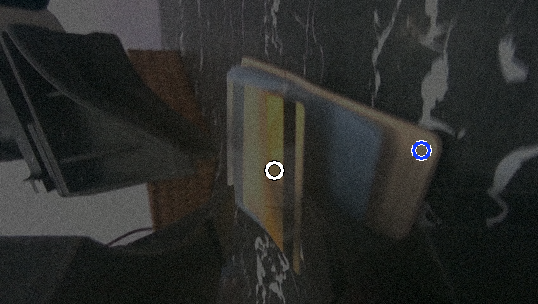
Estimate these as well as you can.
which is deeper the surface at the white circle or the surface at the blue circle surface at the white circle
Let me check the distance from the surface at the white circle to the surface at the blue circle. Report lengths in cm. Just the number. 7.4
